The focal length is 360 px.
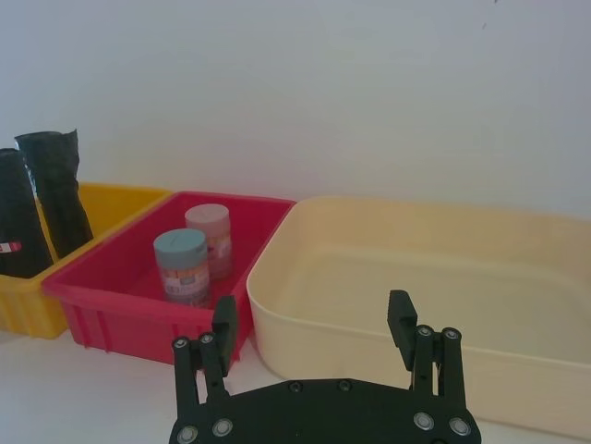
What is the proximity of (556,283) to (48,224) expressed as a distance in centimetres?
60.5

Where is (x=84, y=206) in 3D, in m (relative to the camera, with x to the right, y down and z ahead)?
(-0.323, -0.023, 0.548)

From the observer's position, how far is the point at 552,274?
411mm

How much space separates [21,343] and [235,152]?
341 millimetres

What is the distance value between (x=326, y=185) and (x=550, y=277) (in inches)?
11.64

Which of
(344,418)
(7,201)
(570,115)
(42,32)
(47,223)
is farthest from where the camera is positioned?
(42,32)

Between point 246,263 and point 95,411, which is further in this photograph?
point 246,263

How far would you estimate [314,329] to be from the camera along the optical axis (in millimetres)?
255

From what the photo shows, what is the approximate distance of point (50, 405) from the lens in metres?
0.285

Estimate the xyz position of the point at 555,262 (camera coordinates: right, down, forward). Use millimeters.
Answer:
(304, 47, 423)

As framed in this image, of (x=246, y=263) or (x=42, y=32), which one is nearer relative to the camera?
(x=246, y=263)

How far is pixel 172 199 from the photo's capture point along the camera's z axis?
489mm

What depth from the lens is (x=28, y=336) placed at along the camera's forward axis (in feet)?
1.146

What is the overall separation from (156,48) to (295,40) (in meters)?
0.201

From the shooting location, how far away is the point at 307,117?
48.7 centimetres

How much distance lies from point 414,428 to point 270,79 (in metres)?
0.457

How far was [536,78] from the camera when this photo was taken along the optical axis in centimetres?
39.3

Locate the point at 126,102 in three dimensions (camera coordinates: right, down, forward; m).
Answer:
(-0.261, -0.182, 0.549)

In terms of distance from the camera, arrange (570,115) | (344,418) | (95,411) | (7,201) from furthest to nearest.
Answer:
(570,115), (7,201), (95,411), (344,418)

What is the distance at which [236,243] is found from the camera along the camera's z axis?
498mm

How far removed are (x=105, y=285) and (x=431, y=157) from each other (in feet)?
1.342

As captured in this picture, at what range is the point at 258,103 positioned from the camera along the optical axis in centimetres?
49.7

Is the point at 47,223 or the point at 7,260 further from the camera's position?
the point at 47,223
